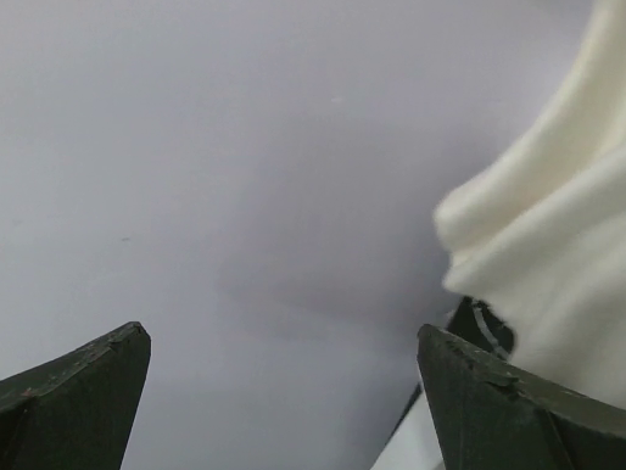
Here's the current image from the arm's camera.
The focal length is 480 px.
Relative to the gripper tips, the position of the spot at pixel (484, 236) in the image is higher.
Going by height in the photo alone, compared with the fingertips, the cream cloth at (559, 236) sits higher.
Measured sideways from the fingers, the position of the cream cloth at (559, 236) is 7.8 cm right.
